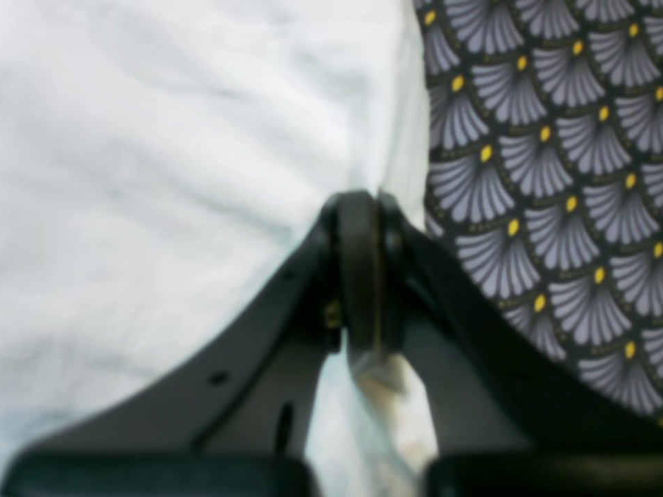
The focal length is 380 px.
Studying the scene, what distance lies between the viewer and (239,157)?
126mm

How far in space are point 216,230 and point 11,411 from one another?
0.08 m

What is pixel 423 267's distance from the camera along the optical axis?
8.4cm

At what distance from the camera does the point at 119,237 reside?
4.87 inches

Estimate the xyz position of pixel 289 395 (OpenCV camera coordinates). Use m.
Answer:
(-0.008, 0.029, 0.075)

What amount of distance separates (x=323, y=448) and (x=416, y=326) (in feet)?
0.16

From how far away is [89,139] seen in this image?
12.7 centimetres

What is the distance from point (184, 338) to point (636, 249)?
0.523 ft

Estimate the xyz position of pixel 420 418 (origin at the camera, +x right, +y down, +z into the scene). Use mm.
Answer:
(26, 50, 108)

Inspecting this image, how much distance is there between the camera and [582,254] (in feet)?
0.42

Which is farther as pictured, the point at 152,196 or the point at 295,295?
the point at 152,196

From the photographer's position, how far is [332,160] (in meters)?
0.12

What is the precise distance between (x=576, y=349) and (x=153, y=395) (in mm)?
129

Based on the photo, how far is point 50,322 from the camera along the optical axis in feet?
0.40

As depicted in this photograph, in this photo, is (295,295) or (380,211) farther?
(380,211)

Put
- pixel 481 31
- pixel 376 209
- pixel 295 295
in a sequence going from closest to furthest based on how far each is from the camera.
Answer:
pixel 295 295 < pixel 376 209 < pixel 481 31

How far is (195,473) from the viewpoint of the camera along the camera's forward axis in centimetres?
3.9

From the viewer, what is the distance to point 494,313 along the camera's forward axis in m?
0.07

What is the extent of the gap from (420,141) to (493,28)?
0.176 ft

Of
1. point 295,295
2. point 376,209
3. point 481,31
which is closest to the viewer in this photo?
point 295,295

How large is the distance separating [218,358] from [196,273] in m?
0.06

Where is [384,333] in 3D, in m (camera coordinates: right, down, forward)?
(0.014, 0.022, 0.098)

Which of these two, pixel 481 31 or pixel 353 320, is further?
pixel 481 31
